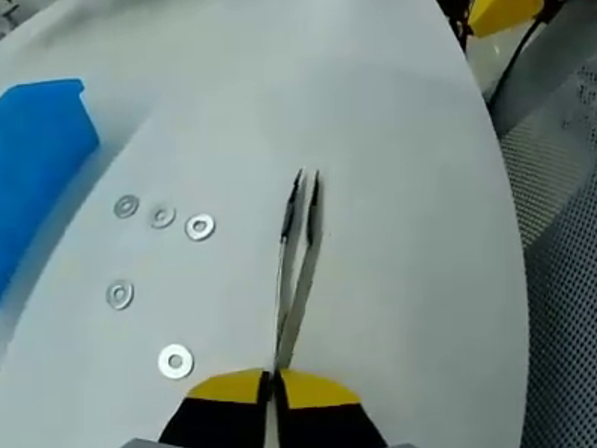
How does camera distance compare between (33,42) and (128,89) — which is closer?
(128,89)

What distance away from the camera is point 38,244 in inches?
5.93

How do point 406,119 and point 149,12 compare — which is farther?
point 149,12

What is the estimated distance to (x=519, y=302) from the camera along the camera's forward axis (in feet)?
0.45

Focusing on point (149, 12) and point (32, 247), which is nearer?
point (32, 247)

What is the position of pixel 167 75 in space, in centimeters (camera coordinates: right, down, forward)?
(-11.5, -13.3, 24.4)

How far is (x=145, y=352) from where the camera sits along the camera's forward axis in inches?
4.89

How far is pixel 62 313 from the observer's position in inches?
5.10

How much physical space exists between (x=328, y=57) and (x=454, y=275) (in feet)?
0.70

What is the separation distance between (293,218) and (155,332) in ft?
0.29

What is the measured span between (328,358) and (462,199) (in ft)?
0.40

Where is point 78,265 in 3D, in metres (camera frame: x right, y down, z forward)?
(-0.122, 0.024, 0.145)

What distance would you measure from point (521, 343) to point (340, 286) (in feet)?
0.34

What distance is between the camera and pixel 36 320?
125mm

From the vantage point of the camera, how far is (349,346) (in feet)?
0.42

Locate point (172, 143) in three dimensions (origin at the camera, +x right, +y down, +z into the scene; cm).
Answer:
(-8.4, -5.4, 19.5)

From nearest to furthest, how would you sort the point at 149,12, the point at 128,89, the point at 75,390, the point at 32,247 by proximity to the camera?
the point at 75,390 < the point at 32,247 < the point at 128,89 < the point at 149,12

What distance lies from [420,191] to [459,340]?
87mm

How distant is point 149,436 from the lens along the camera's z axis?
0.338ft

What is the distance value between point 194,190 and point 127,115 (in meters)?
0.11

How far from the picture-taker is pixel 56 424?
9.7 centimetres

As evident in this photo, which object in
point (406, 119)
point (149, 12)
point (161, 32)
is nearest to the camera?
point (406, 119)

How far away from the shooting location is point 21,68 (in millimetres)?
310
